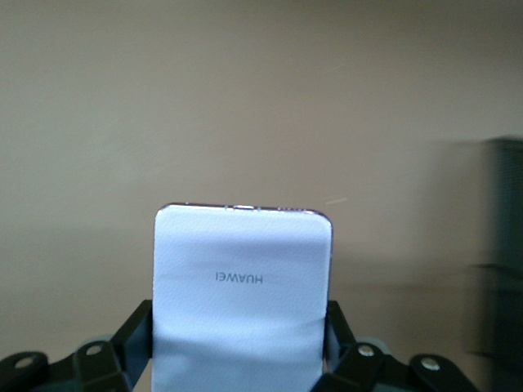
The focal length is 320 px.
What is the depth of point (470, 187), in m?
0.323
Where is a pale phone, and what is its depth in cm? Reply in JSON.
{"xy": [240, 271], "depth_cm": 13.1}
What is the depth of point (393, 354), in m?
0.306
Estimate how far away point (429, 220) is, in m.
0.317
